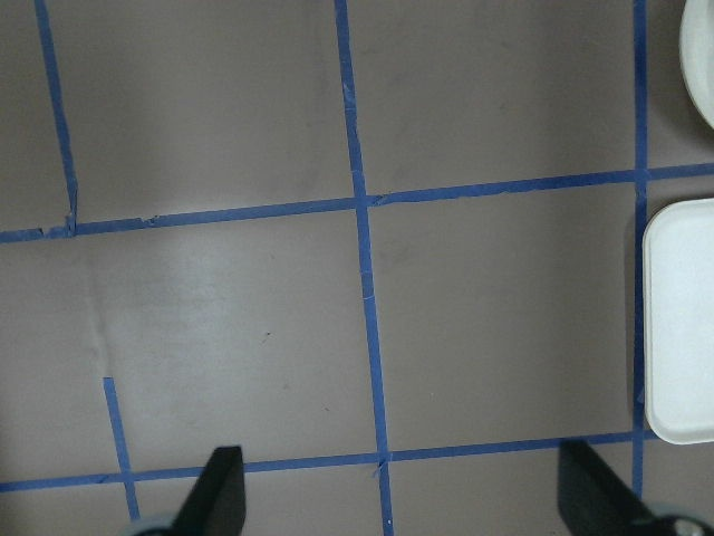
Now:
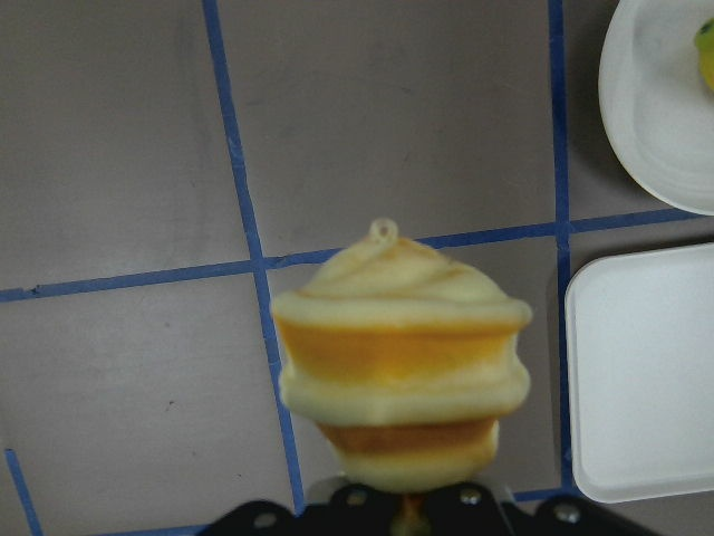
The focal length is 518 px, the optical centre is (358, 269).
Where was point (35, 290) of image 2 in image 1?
[152, 220]
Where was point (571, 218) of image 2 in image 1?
[649, 166]
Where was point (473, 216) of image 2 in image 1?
[560, 161]
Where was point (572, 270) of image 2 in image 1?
[649, 215]
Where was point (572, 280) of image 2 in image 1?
[650, 224]
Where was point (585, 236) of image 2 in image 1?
[662, 183]
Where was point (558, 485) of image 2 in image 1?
[630, 428]
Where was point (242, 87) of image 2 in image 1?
[360, 37]
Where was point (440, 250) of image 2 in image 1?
[528, 193]
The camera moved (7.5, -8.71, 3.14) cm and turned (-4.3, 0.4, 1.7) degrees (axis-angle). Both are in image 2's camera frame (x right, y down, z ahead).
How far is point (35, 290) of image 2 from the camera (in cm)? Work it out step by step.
Match in image 1: (152, 220)
Lens distortion: small
Corrected for the turn = (152, 220) rotated by (4.3, -0.4, -1.7) degrees = (144, 187)
Disparity in x = 144 - 35 = 109 px
Pixels from centre = 144 - 358 = -214 px
Depth = (focal length * move right - pixels from centre * move ahead) / disparity = (518 * 7.5 - (-214) * 3.14) / 109 = (3885 - (-671.96)) / 109 = 4556.96 / 109 = 41.8 cm
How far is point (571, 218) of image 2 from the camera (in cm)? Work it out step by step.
Match in image 1: (649, 166)
Lens distortion: small
Corrected for the turn = (649, 166) rotated by (4.3, -0.4, -1.7) degrees = (646, 117)
Disparity in y = 117 - 218 = -101 px
Pixels from centre = 117 - 269 = -152 px
Depth = (focal length * move down - pixels from centre * move ahead) / disparity = (518 * (-8.71) - (-152) * 3.14) / (-101) = (-4511.78 - (-477.28)) / (-101) = -4034.5 / (-101) = 39.9 cm
